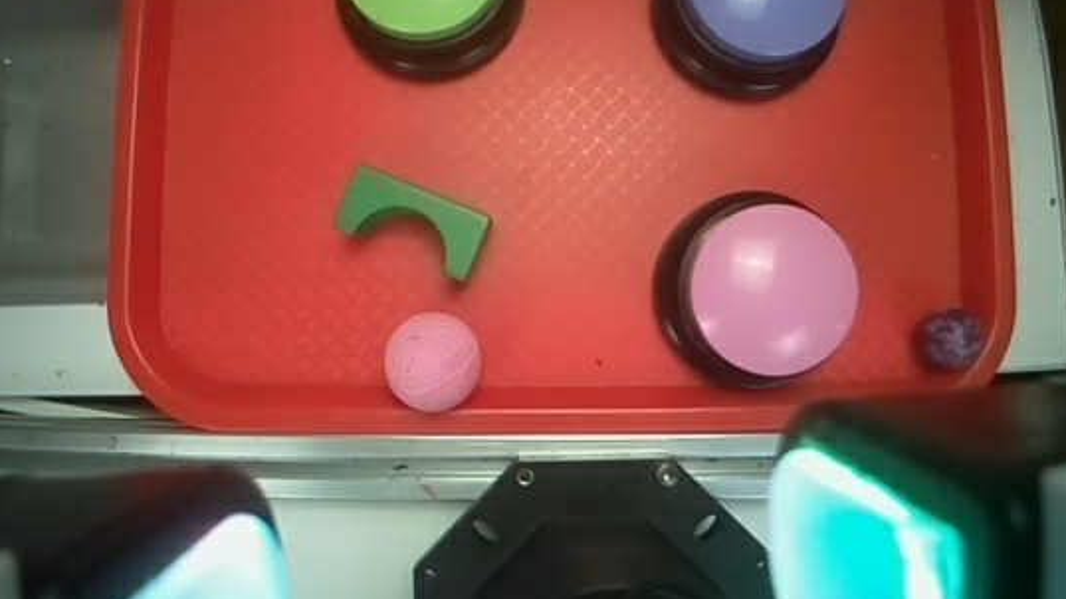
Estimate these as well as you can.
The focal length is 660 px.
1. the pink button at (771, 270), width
Looks like 2.7 in.
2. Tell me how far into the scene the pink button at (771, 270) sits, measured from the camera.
It's about 10.2 in away.
